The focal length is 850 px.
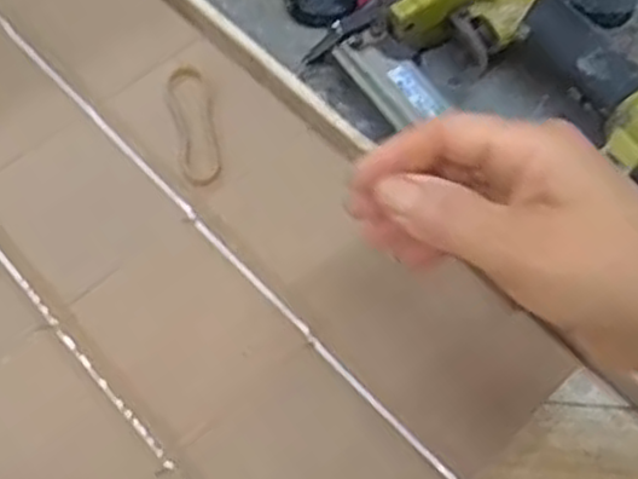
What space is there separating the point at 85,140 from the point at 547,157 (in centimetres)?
24.8

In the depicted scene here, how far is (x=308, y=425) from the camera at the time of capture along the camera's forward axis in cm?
38.5

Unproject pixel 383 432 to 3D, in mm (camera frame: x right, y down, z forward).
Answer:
(26, 83, 387)

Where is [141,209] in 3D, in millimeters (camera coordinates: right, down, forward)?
(-91, -15, 428)

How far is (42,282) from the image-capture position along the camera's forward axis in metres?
0.402

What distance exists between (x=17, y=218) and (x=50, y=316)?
59 mm

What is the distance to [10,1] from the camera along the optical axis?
1.600 feet

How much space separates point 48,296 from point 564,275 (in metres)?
0.234

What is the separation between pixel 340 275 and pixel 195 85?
0.136 m

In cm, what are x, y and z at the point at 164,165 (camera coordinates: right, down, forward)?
(-8.1, -3.9, 43.8)

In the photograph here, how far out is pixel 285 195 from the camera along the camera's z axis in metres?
0.426

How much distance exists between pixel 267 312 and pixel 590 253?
0.166 m

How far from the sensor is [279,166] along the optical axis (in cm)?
43.5

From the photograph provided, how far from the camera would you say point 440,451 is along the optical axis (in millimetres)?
385

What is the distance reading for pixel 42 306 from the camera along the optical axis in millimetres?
397

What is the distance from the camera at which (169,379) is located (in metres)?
0.386

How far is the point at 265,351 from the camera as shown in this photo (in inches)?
15.67

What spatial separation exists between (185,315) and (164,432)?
57 mm
